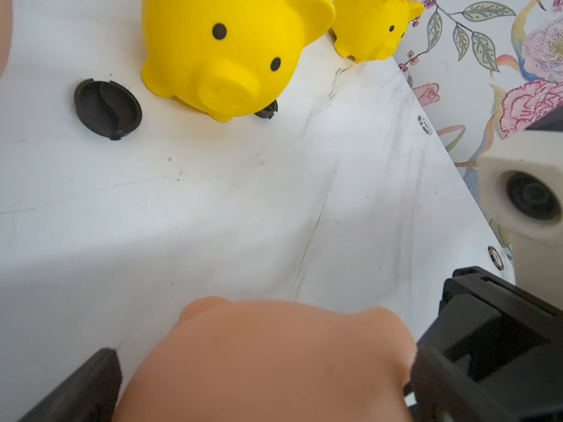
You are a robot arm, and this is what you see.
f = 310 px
Q1. In gripper-forward terms, how far away is the yellow piggy bank at (230, 22) from the tips? Reply in plain English.
A1. Around 4.5 inches to go.

Q2. What two moves in the plane at right angles to the fingers would put the TCP in line with the yellow piggy bank at (230, 22)? Reply in plain English.
A2. Move 0.7 inches left and 3.6 inches up.

